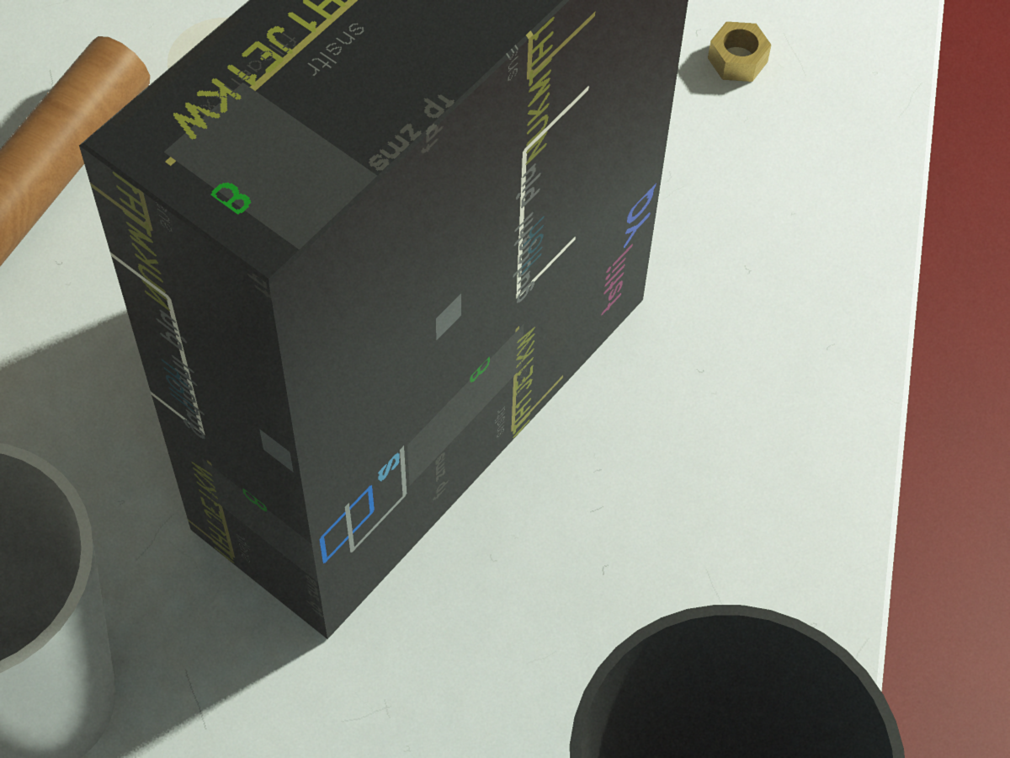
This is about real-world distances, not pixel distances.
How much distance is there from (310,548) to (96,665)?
0.221 feet

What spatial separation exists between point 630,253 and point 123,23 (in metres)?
0.226

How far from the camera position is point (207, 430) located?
1.686ft

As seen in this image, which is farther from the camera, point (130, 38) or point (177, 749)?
point (130, 38)

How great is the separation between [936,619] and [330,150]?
3.999ft

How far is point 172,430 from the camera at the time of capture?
0.536 m

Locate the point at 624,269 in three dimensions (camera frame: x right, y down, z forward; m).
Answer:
(0.038, -0.035, 0.610)

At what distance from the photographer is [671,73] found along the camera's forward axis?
538mm

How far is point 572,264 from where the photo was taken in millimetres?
565

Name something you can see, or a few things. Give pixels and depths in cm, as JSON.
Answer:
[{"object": "box", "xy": [377, 257], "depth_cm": 44.7}]

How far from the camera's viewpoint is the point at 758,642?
0.507 metres

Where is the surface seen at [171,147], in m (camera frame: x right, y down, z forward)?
(-0.075, -0.052, 0.426)

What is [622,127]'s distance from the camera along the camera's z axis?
53.1 cm

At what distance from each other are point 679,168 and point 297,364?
26.5 centimetres

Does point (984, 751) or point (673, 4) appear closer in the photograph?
point (673, 4)

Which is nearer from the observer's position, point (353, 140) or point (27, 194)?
point (353, 140)

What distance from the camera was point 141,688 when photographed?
0.575m

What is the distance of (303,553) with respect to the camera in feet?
1.755
